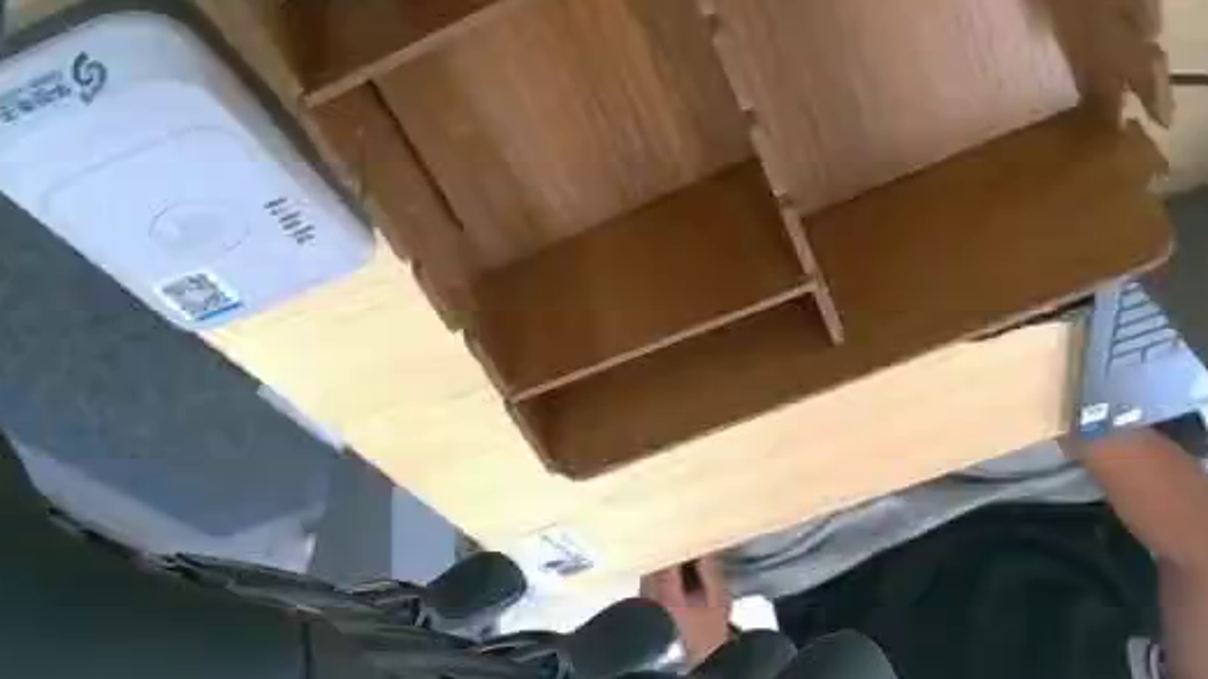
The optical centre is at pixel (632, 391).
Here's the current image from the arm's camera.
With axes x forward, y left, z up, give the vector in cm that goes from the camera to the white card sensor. (31.1, 14.4, 6.7)
